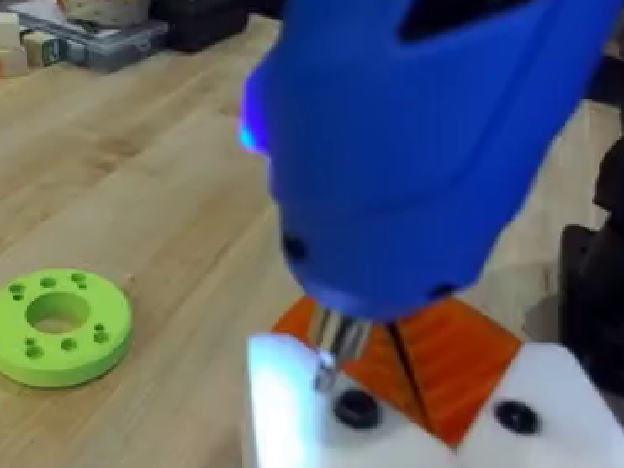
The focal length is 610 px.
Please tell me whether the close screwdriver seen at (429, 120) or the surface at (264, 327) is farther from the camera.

the surface at (264, 327)

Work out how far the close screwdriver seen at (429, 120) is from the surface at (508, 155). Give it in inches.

approximately 0.6 in

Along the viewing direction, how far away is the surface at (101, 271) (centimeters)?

approximately 41.7 cm

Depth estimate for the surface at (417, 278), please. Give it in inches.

approximately 3.9 in

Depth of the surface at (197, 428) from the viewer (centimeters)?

approximately 33.0 cm

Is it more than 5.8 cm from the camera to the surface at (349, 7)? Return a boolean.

true

